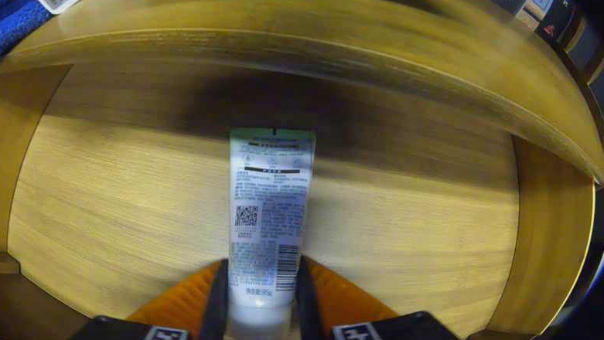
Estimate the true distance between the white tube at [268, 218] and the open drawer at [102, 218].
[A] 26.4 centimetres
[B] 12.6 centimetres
[B]
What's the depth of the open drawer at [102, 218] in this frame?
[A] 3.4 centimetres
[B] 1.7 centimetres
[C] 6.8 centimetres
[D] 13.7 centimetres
[D]
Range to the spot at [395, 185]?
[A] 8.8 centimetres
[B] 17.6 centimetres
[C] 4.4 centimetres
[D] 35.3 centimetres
[B]
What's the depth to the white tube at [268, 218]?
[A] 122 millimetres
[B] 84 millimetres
[A]
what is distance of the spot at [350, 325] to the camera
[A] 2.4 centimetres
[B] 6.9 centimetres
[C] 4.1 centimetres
[B]
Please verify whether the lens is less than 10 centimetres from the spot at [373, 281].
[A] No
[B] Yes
[A]
